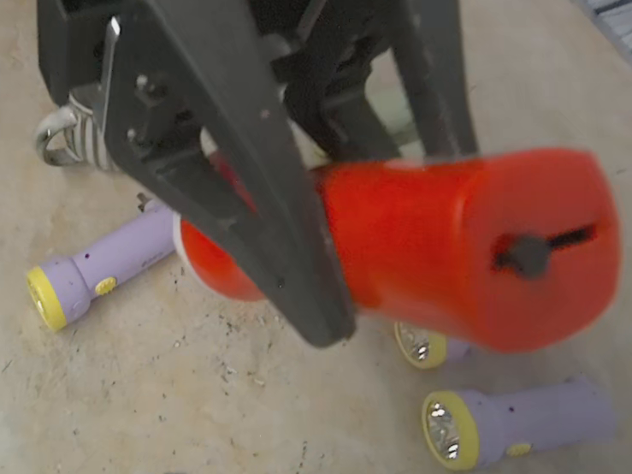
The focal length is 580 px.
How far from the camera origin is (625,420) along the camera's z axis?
0.496 meters

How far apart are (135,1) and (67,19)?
0.074 ft

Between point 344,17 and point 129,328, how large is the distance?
32.5 centimetres

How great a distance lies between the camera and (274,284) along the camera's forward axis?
0.130 m

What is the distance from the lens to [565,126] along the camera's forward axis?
24.29 inches

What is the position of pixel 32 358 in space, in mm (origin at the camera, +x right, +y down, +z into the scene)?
(-202, 83, 387)

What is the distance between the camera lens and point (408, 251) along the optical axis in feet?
0.341

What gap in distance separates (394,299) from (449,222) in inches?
0.77

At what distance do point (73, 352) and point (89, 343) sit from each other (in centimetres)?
1.2

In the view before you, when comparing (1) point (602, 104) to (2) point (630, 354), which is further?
(1) point (602, 104)

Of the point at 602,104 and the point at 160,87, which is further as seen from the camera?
the point at 602,104

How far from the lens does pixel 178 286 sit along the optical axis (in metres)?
0.441

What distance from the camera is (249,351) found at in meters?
0.436

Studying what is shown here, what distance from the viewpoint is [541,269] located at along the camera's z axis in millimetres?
104

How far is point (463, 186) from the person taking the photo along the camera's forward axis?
0.323 feet

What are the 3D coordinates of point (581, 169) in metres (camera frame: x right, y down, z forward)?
(0.042, -0.011, 0.109)

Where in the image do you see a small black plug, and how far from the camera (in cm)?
(526, 256), 10.2 cm

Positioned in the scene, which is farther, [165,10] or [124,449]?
[124,449]
